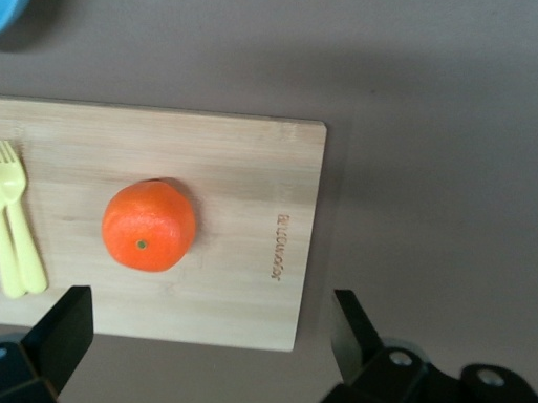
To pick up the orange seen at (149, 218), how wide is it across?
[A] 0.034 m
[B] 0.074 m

B

